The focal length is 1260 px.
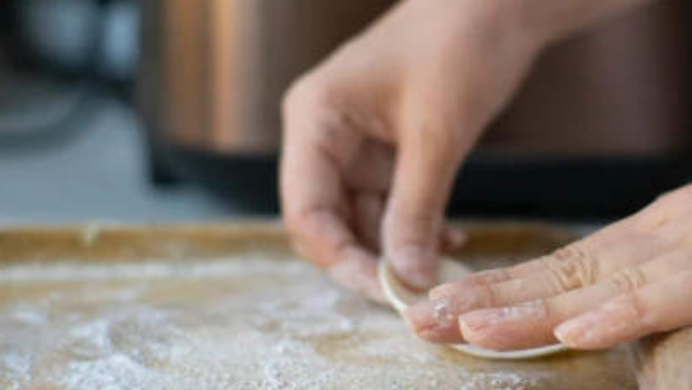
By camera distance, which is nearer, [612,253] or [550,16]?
[612,253]

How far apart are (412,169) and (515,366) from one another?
0.19m

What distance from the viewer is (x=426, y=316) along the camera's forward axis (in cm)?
65

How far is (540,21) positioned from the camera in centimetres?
93

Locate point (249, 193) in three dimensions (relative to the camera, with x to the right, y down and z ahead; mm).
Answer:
(-105, -2, 1398)

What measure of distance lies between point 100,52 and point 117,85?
0.19 feet

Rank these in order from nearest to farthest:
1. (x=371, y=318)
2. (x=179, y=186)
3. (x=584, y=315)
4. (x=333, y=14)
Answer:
(x=584, y=315), (x=371, y=318), (x=333, y=14), (x=179, y=186)

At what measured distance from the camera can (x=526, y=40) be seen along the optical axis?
3.03ft

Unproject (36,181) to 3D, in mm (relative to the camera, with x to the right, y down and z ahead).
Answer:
(-407, -18, 1698)

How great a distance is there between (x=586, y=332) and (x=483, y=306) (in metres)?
0.07

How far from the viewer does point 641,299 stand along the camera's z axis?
604 mm

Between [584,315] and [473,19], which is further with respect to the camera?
[473,19]

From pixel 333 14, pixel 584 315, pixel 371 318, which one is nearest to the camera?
pixel 584 315

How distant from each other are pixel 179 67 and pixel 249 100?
99mm

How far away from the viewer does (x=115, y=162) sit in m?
1.80

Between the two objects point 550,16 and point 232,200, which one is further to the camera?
point 232,200

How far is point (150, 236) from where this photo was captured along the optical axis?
0.94 metres

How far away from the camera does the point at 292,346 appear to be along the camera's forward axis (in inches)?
29.8

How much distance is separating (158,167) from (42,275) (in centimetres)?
69

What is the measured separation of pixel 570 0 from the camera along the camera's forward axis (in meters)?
0.93

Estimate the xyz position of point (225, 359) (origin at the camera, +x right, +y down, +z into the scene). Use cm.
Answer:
(-7, 10, 73)

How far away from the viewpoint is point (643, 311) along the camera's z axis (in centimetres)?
60

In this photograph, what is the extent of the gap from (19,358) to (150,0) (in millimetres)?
767
